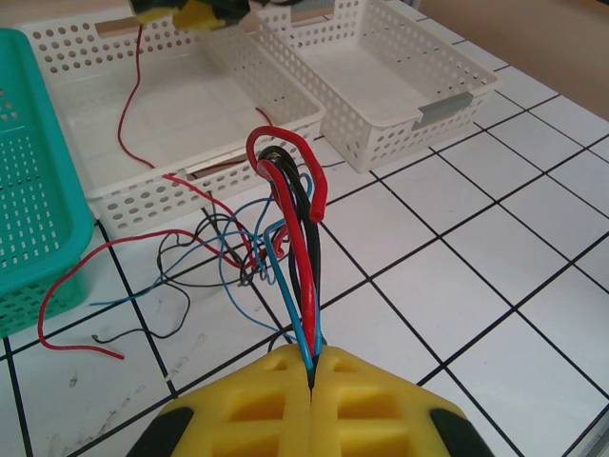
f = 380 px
3D dist the spot at pixel (490, 91) to the spot at pixel (297, 208) - 44.6 cm
estimated depth of the spot at pixel (490, 91) - 45.1 cm
the spot at pixel (351, 162) depth - 45.9 cm
range the spot at pixel (69, 219) to the spot at pixel (581, 312) - 45.4 cm
depth of the spot at pixel (581, 312) - 36.0 cm
the spot at pixel (297, 208) depth estimate - 10.4 cm
